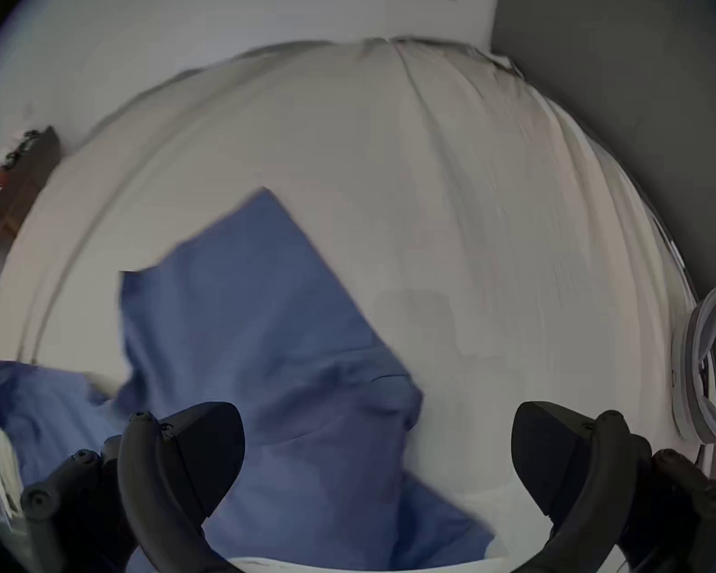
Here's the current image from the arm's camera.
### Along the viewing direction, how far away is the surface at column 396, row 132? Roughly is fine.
Approx. 27 cm

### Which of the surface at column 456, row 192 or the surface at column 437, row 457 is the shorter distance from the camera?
The surface at column 437, row 457

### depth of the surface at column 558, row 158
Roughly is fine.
Approx. 25 cm

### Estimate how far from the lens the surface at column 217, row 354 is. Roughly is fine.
Approx. 16 cm

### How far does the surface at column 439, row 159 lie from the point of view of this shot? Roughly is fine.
Approx. 24 cm

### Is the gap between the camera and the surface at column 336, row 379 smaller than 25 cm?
Yes

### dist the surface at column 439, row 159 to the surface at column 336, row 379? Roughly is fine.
Approx. 24 cm

